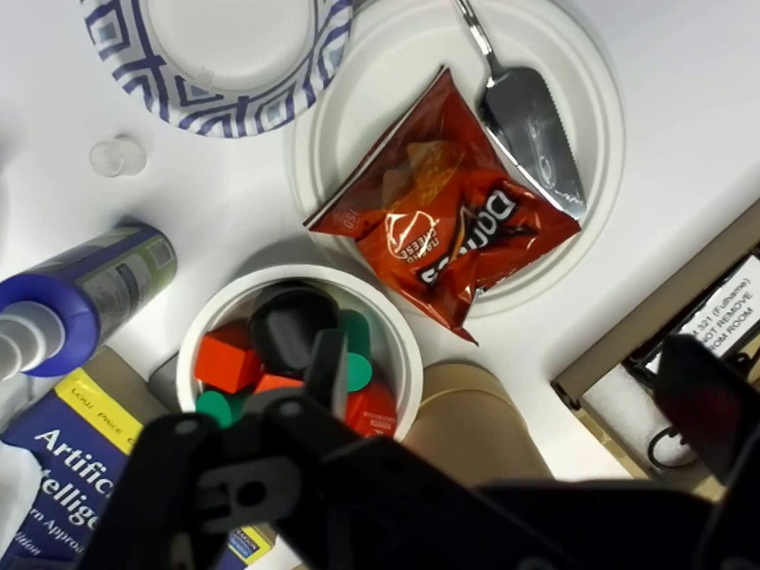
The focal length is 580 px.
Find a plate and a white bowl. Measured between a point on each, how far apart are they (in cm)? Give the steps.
Plate: at (226, 68), depth ≈ 37.2 cm
White bowl: at (357, 295), depth ≈ 36.4 cm
Difference in the image plane ≈ 16.8 cm
Depth difference = 37.2 − 36.4 = 0.8 cm
Total distance = √(difference in the image plane² + depth difference²) = √(16.8² + 0.8²) = 16.8 cm
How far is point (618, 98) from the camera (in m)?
0.383
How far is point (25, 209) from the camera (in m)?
0.389
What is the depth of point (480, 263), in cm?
38.7
